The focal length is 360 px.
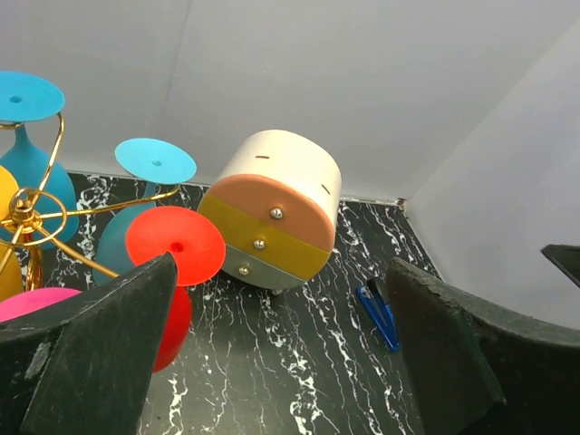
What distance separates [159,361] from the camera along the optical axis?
33.9 centimetres

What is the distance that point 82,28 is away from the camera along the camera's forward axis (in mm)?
549

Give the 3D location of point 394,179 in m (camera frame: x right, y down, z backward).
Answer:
(0.331, -0.119, -1.054)

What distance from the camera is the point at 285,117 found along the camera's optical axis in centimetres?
78.2

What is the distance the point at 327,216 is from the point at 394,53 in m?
0.42

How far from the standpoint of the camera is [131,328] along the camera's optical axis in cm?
10.8

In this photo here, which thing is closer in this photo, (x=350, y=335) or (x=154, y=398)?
(x=154, y=398)

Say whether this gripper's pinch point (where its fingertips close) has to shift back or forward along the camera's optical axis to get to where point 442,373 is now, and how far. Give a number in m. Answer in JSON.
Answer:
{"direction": "back", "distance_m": 0.053}

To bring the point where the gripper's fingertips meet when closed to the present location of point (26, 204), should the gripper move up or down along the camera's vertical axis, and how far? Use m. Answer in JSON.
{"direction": "up", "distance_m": 0.030}

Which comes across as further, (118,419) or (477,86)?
(477,86)

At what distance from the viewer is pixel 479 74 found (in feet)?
2.73

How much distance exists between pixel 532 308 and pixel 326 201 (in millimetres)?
591

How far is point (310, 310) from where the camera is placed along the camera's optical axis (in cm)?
70.6

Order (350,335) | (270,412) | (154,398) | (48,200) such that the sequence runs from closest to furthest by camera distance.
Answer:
(48,200)
(154,398)
(270,412)
(350,335)

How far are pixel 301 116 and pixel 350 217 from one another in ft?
1.03

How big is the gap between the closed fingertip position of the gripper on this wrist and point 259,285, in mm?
520

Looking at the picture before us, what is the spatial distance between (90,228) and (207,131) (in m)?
0.30

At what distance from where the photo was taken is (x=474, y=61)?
80.1 centimetres

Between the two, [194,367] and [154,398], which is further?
[194,367]

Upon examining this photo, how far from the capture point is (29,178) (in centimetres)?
33.8

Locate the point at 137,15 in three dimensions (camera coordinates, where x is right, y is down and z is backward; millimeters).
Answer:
(-232, -324, -557)

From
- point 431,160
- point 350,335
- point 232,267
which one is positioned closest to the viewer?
point 232,267

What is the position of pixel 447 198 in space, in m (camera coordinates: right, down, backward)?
(0.472, -0.061, -1.019)

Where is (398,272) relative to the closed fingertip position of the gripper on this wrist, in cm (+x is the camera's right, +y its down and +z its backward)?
(4.5, 0.1, 1.4)

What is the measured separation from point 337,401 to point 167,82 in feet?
2.11

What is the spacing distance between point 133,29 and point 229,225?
0.35 meters

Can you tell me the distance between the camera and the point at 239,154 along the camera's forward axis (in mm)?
594
